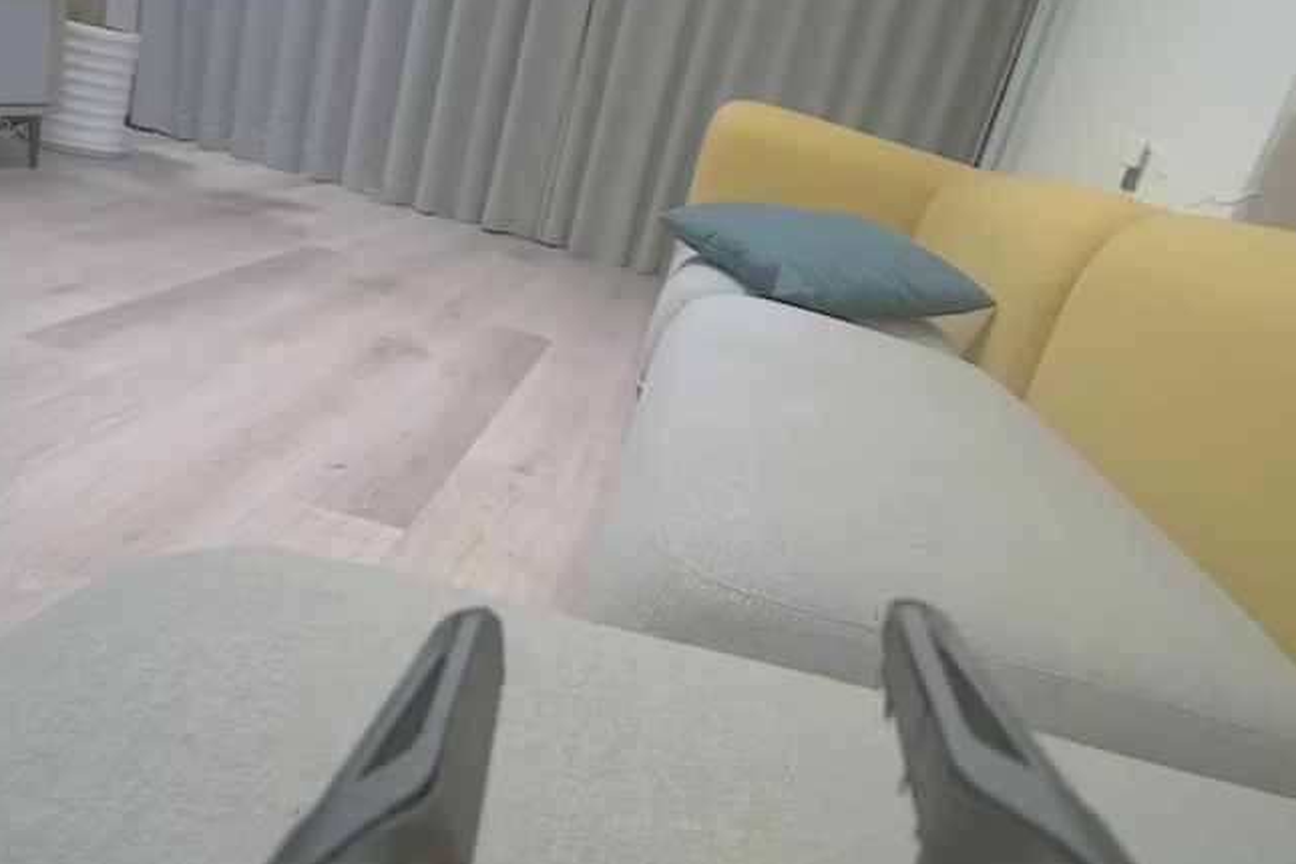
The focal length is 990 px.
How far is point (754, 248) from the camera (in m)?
1.698
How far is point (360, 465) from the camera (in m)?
1.447
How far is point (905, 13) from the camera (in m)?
3.374
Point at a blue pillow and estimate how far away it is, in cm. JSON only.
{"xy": [828, 260], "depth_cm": 168.8}
